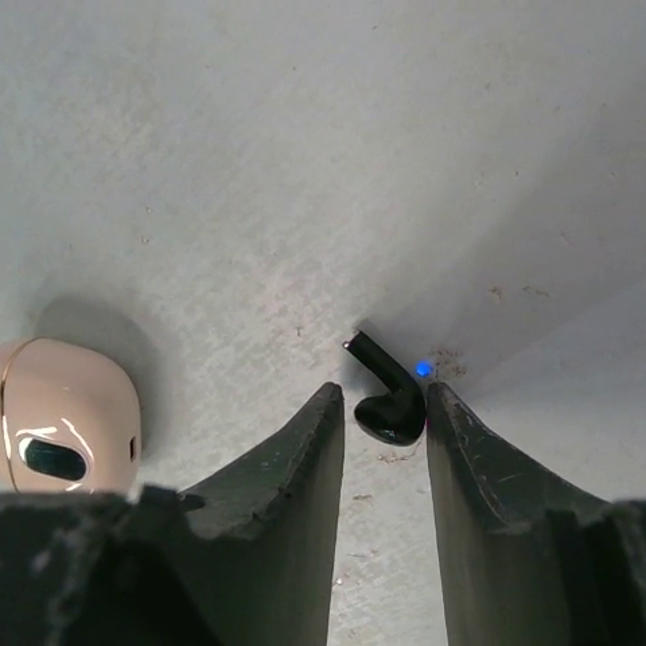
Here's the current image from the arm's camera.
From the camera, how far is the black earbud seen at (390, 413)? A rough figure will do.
15 cm
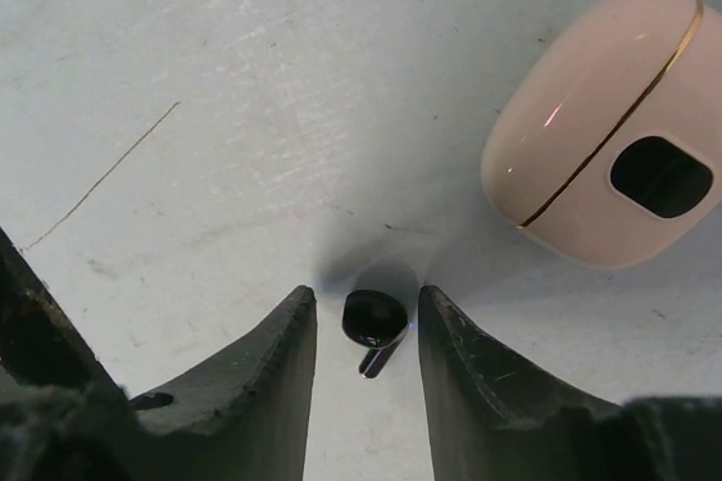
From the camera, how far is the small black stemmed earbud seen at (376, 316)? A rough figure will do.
15 cm
